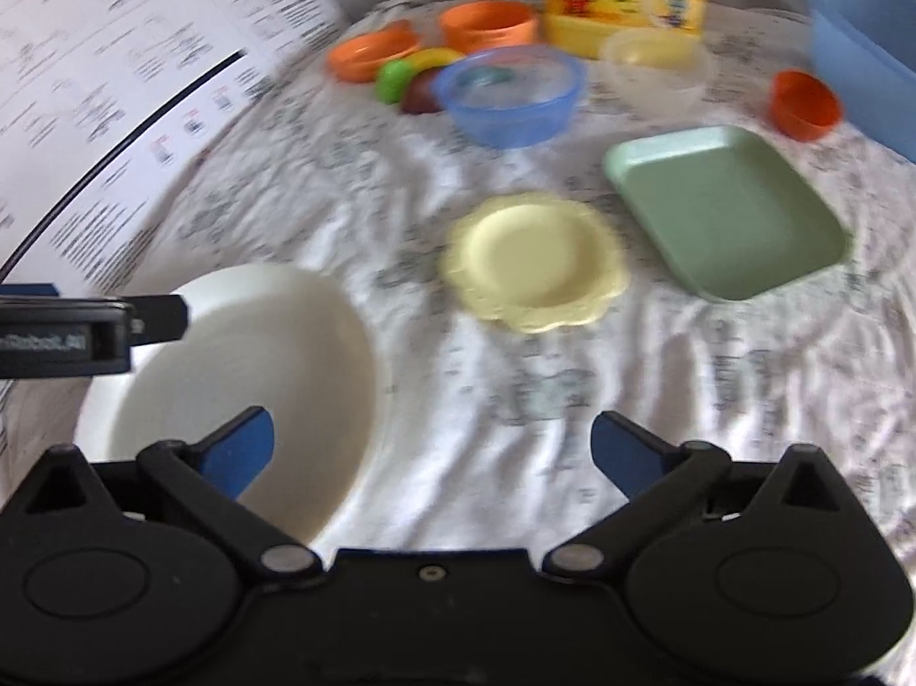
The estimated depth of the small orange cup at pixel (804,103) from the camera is 11.8 inches.
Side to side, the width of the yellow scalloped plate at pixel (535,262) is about 4.0 inches.
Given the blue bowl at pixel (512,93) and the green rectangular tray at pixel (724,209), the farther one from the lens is the blue bowl.
